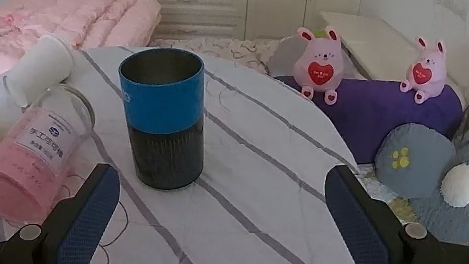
Based on the image, is the blue-and-black cup near (171, 150) more than 3 centimeters across? Write 1 for yes and 0 for no.
1
For the blue-and-black cup near (171, 150), the stationary target, which direction must the purple cushion near (367, 109) be moved horizontally in the image?
left
Relative to the purple cushion near (367, 109), which way is the white paper cup near (45, 66) in the photo: right or left?
left
